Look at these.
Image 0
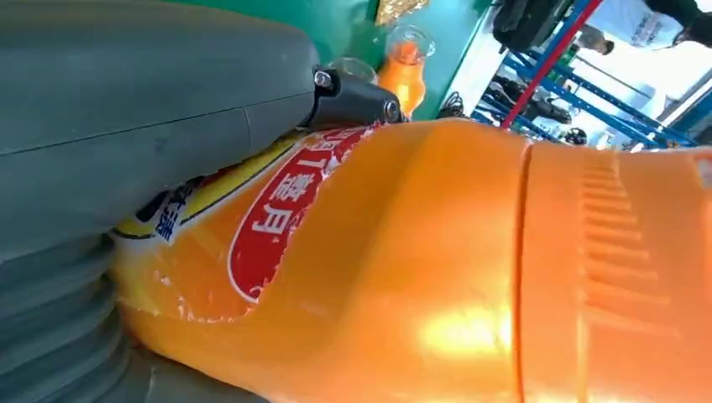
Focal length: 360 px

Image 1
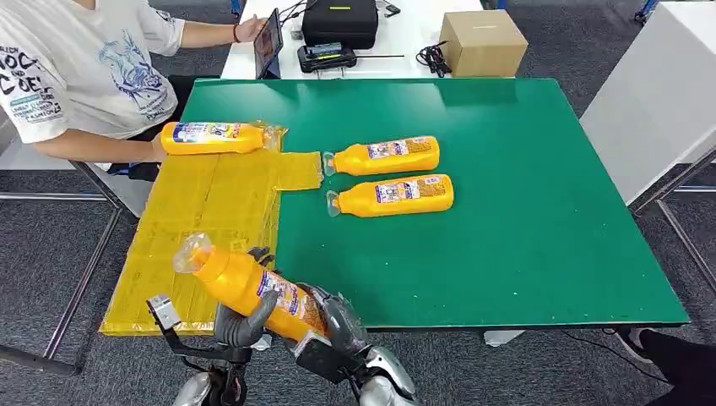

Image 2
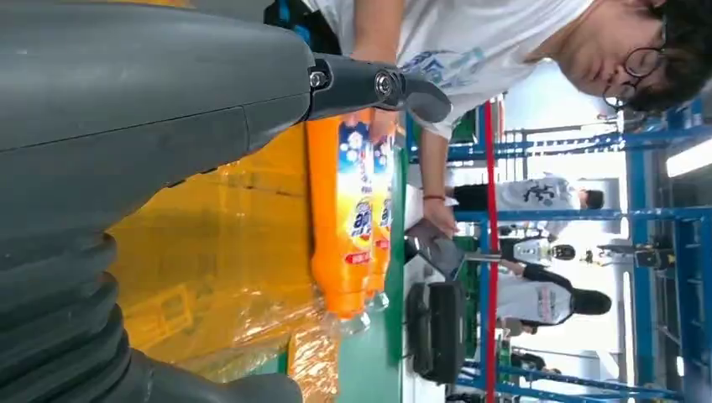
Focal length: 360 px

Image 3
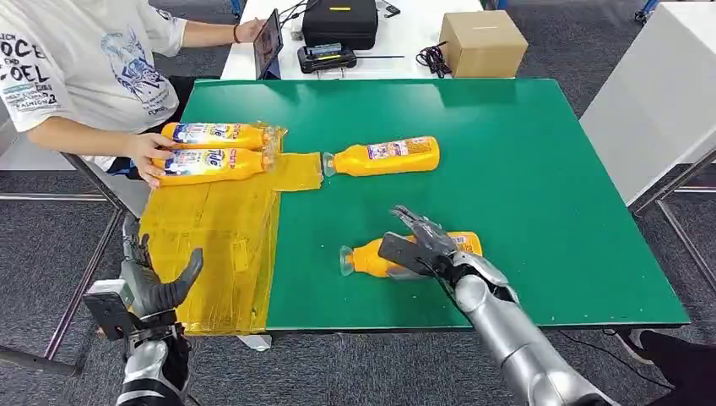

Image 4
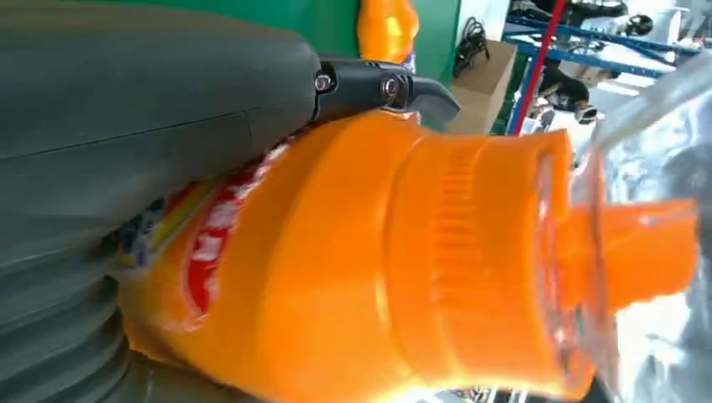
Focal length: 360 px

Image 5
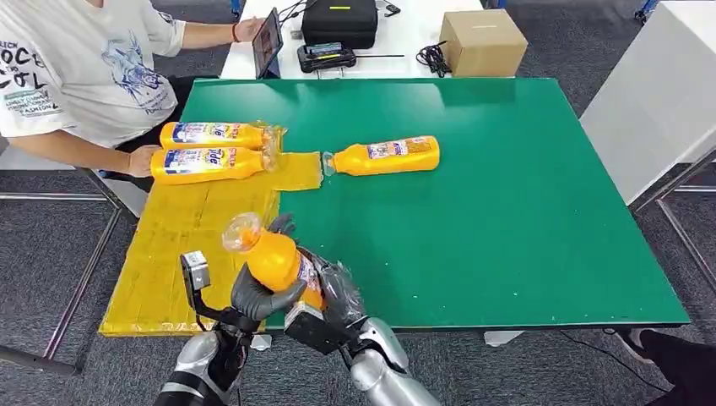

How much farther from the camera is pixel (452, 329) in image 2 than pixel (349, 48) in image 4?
43.5 centimeters.
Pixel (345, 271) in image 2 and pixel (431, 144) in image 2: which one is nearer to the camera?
Pixel (345, 271) in image 2.
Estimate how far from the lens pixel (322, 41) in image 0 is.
35.7 centimeters.
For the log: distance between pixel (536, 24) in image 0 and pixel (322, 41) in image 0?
64.4 centimeters.
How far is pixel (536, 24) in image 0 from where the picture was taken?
78.3 centimeters.
